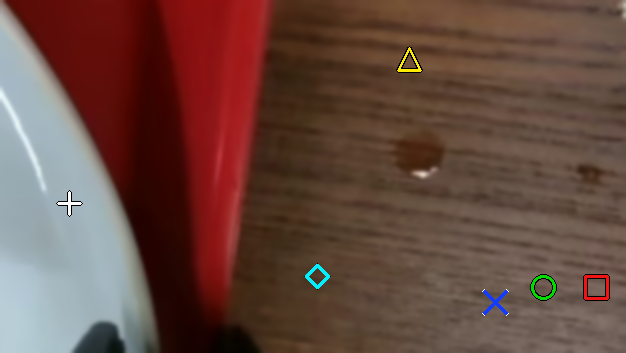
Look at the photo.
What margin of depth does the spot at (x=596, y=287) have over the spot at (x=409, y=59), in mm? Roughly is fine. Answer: About 23 millimeters.
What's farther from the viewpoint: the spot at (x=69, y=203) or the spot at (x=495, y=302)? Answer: The spot at (x=495, y=302), by depth.
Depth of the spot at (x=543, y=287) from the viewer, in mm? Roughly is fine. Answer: Roughly 121 millimeters.
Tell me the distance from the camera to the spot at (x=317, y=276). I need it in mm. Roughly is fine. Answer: That's 114 millimeters.
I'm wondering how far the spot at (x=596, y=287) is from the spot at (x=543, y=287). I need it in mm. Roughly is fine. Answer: Approximately 8 millimeters.
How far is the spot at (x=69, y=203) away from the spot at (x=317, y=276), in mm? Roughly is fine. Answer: I'd say 41 millimeters.
